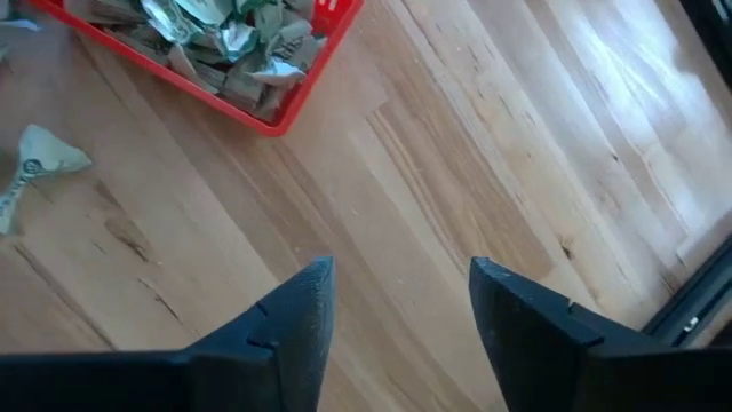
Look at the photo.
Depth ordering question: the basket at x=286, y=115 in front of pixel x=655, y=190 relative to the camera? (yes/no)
yes

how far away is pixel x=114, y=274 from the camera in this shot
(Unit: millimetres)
The camera sees pixel x=114, y=274 at a depth of 207 mm.

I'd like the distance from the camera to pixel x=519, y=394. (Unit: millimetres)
From the viewpoint of this photo, pixel x=519, y=394 is 79 mm away.

